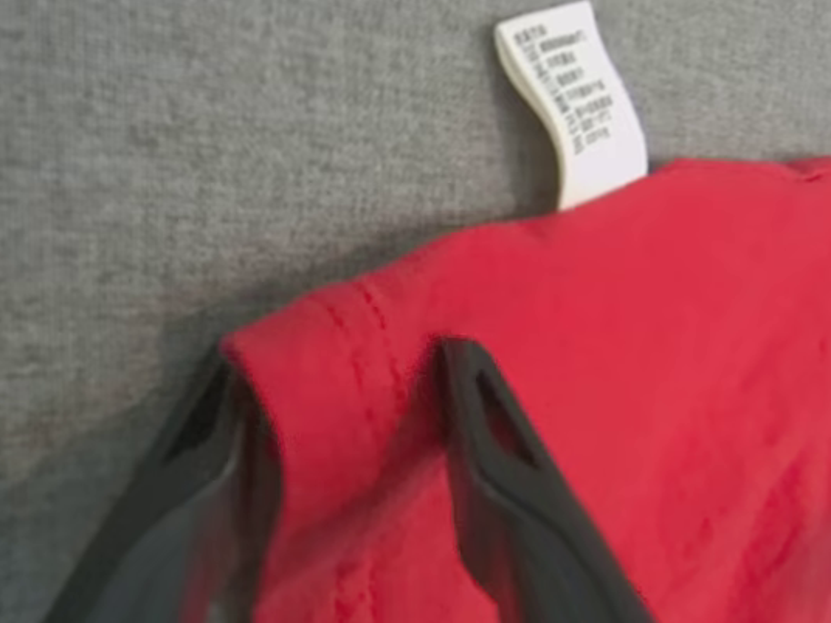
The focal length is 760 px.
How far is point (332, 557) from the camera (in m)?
0.103
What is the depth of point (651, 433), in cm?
14.4
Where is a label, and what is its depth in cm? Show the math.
Position in the image: (574, 103)
Edge pixels: (538, 11), (609, 190)
Size in the image = sqrt((609 - 538)**2 + (190 - 11)**2) = 193 px
Real size ~ 3.0 cm
Distance = focal length * real size / size in the image = 760 * 3.0 / 193 = 11.8 cm
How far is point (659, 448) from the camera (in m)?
0.147
